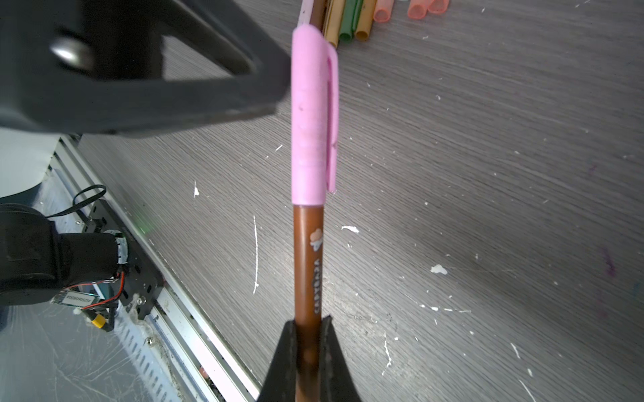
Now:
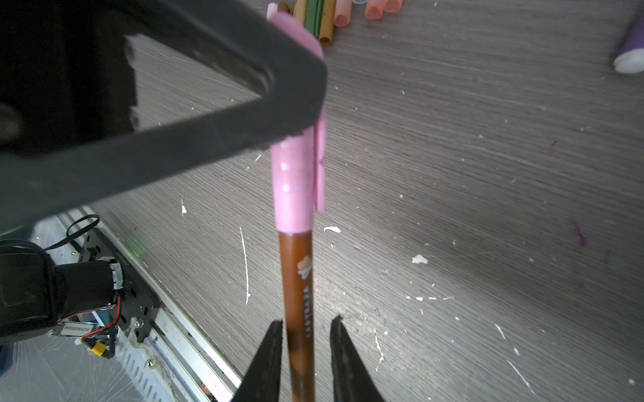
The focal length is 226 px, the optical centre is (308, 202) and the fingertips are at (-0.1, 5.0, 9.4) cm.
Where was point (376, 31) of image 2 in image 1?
[417, 31]
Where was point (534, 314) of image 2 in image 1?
[552, 337]
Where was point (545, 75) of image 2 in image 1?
[592, 97]
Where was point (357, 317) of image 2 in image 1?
[367, 319]
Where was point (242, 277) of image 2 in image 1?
[252, 266]
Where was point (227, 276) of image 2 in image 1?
[236, 263]
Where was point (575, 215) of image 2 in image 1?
[607, 243]
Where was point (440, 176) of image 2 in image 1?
[469, 188]
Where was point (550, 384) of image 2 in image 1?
out of view
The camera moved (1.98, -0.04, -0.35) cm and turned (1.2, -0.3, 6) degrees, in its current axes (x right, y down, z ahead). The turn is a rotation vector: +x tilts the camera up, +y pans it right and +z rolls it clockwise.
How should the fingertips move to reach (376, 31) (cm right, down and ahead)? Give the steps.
In image 1: (417, 31)
Lens distortion: small
Corrected for the turn = (417, 31) rotated by (-1.2, 0.3, -6) degrees = (399, 28)
Parallax in x = 399 - 376 = 23 px
Pixels from centre = 399 - 308 = 91 px
Depth = (focal length * move right - pixels from centre * move ahead) / parallax = (226 * 1.98 - 91 * (-0.35)) / 23 = (447.48 - (-31.85)) / 23 = 479.33 / 23 = 20.8 cm
Right of the camera ≈ 6.3 cm
Down from the camera ≈ -14.8 cm
Offset = (right, down, depth) - fingertips = (6.3, -14.8, 20.8) - (-0.1, 5.0, 9.4) = (6.4, -19.8, 11.4) cm
If I closed now, would that point be between the fingertips? no
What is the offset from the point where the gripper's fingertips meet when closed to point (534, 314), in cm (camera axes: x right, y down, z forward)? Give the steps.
In image 1: (552, 337)
Lens distortion: small
Corrected for the turn = (552, 337) rotated by (-1.2, 0.3, -6) degrees = (571, 317)
Parallax in x = 571 - 534 = 37 px
Pixels from centre = 571 - 308 = 263 px
Depth = (focal length * move right - pixels from centre * move ahead) / parallax = (226 * 1.98 - 263 * (-0.35)) / 37 = (447.48 - (-92.05)) / 37 = 539.53 / 37 = 14.6 cm
Right of the camera ≈ 14.7 cm
Down from the camera ≈ 6.8 cm
Offset = (right, down, depth) - fingertips = (14.7, 6.8, 14.6) - (-0.1, 5.0, 9.4) = (14.8, 1.8, 5.2) cm
If I closed now, would that point be between the fingertips? no
